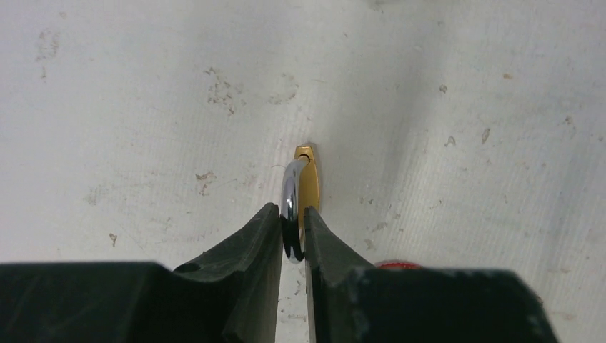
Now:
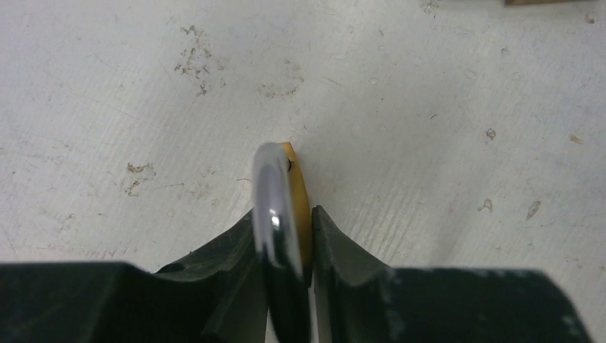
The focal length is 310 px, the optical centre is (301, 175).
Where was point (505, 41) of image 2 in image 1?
[440, 15]
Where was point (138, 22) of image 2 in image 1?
[174, 75]
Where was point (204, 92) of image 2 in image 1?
[232, 112]
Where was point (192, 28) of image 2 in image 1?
[211, 69]
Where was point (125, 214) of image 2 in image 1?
[204, 208]
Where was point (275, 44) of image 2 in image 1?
[272, 65]
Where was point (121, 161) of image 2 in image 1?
[190, 174]
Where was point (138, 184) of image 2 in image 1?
[207, 186]
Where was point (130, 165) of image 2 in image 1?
[197, 175]
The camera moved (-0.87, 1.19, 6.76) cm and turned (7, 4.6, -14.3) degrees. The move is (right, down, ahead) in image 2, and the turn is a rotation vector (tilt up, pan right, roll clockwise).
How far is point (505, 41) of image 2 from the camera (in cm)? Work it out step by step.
In image 1: (440, 15)
Lens distortion: small
Corrected for the turn = (440, 15) rotated by (-7, -4.6, 14.3) degrees = (433, 97)
Parallax in x = 433 − 505 = -72 px
Pixels from centre = 433 − 301 = 132 px
Depth = (focal length × move right − pixels from centre × move ahead) ÷ parallax = (310 × (-0.87) − 132 × 6.76) ÷ (-72) = (-269.7 − 892.32) ÷ (-72) = -1162.02 ÷ (-72) = 16.1 cm
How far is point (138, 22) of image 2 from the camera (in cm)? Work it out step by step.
In image 1: (174, 75)
Lens distortion: small
Corrected for the turn = (174, 75) rotated by (-7, -4.6, 14.3) degrees = (174, 82)
Parallax in y = 82 − 22 = 60 px
Pixels from centre = 82 − 175 = -93 px
Depth = (focal length × move down − pixels from centre × move ahead) ÷ parallax = (310 × 1.19 − (-93) × 6.76) ÷ 60 = (368.9 − (-628.68)) ÷ 60 = 997.58 ÷ 60 = 16.6 cm
